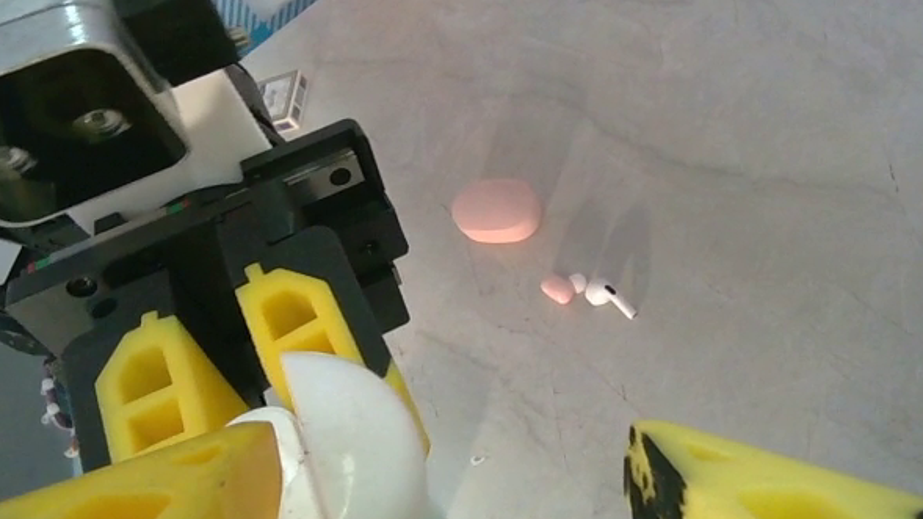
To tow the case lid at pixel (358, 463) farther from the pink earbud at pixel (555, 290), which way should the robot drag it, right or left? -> left
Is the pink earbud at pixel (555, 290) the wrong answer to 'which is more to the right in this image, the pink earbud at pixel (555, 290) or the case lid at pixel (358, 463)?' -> no
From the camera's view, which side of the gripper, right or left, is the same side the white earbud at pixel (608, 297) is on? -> right
